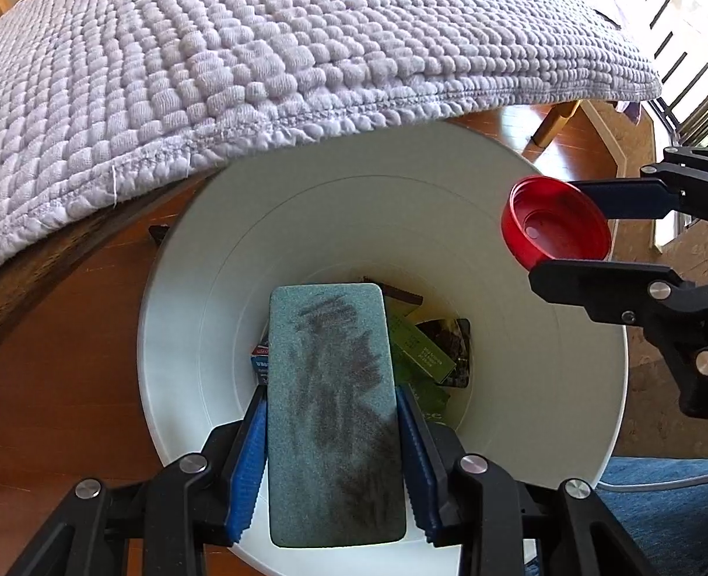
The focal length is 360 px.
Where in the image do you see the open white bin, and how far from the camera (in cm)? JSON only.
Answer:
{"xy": [194, 305], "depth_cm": 17.4}

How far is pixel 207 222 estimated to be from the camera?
17.1cm

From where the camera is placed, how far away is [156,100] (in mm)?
88

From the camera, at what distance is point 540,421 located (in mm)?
214

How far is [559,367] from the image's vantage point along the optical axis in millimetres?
217

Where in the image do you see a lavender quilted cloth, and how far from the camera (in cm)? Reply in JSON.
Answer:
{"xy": [216, 60], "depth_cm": 9.7}

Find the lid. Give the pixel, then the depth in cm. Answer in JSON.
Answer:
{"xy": [556, 223], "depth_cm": 12.7}

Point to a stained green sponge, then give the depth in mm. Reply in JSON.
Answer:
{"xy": [333, 416], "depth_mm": 99}

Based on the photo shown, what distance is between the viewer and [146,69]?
9.5cm

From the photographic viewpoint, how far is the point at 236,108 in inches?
3.55

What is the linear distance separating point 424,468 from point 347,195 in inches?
8.09

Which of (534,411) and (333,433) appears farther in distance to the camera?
(534,411)

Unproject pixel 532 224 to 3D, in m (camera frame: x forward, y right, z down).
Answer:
(0.126, 0.069, -0.025)

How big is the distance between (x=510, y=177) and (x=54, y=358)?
91.3cm

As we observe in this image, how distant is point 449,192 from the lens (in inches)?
9.75

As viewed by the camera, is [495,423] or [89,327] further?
[89,327]

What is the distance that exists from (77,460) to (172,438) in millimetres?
723

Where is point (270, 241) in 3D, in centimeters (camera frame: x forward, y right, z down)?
(23.5, -5.5, -3.2)

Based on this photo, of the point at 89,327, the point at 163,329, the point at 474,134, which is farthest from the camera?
the point at 89,327

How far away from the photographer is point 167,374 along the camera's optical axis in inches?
5.60

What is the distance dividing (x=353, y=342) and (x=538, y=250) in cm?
7.0
